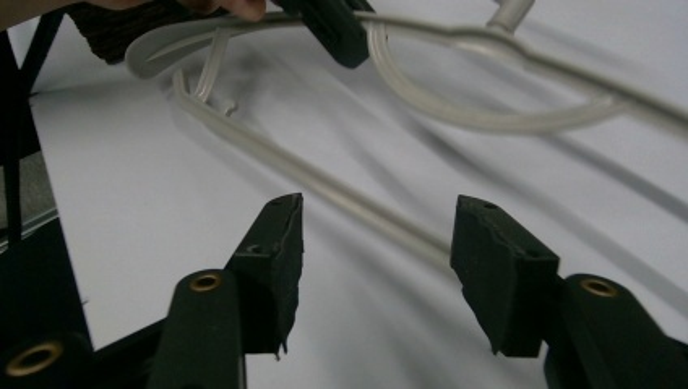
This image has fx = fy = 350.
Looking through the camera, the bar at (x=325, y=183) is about 20 centimeters away.
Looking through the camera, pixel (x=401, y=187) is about 19 centimeters away.
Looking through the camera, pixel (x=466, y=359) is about 14 centimeters away.
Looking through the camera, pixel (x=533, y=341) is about 7 centimeters away.
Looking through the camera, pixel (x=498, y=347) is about 7 centimeters away.
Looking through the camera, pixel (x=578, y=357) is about 6 centimeters away.
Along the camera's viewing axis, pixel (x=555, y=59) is 23 centimeters out.
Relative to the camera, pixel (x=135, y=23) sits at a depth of 28 centimeters.
